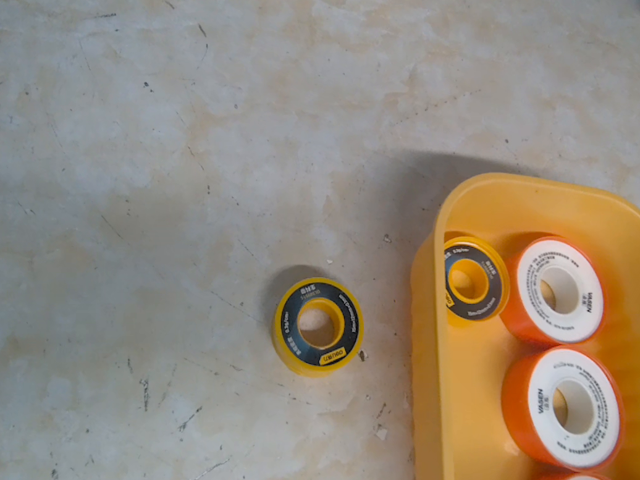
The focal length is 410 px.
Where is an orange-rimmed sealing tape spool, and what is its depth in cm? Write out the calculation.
Position in the image: (560, 398)
Edge pixels: (502, 408), (622, 408)
Apparent size = 622 - 502 = 120 px
Physical size ≈ 7.6 cm
Depth = focal length × physical size / apparent size = 410 × 7.6 / 120 = 26.0 cm
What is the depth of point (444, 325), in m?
0.210
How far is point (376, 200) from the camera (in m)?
0.301
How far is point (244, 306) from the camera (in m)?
0.260
